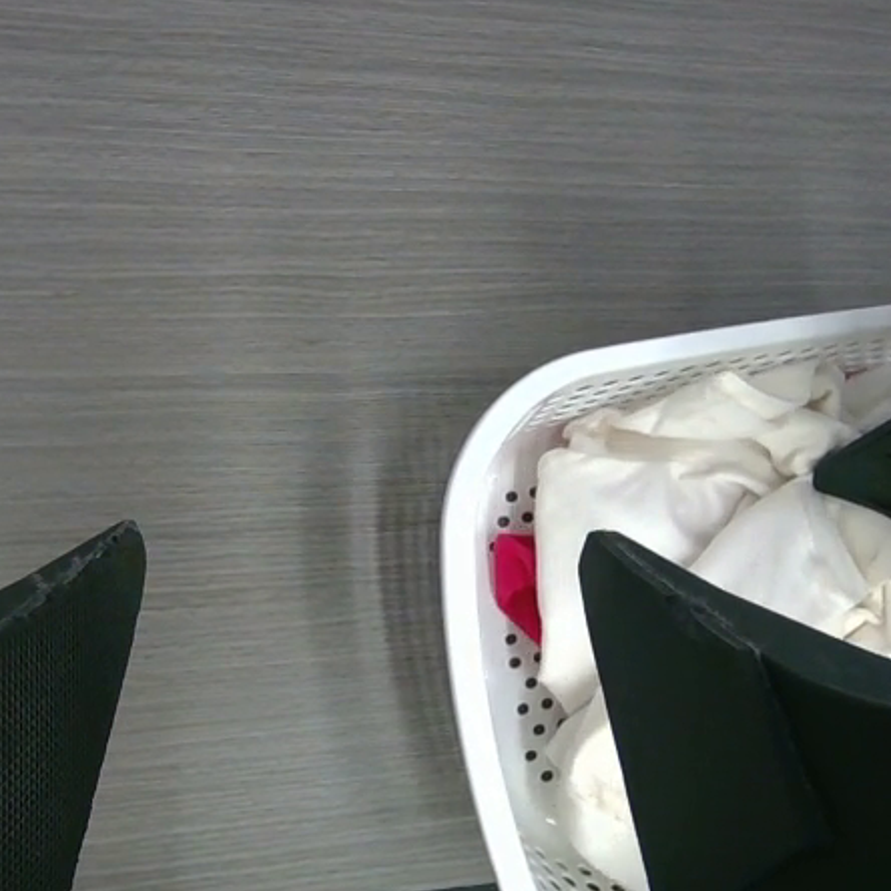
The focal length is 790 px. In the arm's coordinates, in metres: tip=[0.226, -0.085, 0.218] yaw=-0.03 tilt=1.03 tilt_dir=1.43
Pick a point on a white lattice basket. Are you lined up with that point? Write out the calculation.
White lattice basket: pixel (508, 717)
Where the gripper would land, going straight down: (292, 556)
Error right in the picture ≈ 0.098 m
Error up in the picture ≈ -0.073 m
Picture right, in the arm's axes = (cos(yaw), sin(yaw)) = (cos(-0.03), sin(-0.03)) = (1.000, -0.030)
Picture up, in the arm's axes = (-sin(yaw), cos(yaw)) = (0.030, 1.000)
Move = error right × picture right + error up × picture up = 0.098 × (1.000, -0.030) + (-0.073) × (0.030, 1.000) = (0.096, -0.076) m
New position = tip + move = (0.226, -0.085) + (0.096, -0.076) = (0.322, -0.161) m
Distance to move = √(0.096² + (-0.076)²) = 0.122 m
Lined up (within 0.02 m)? 0.122 ≥ 0.02, so no
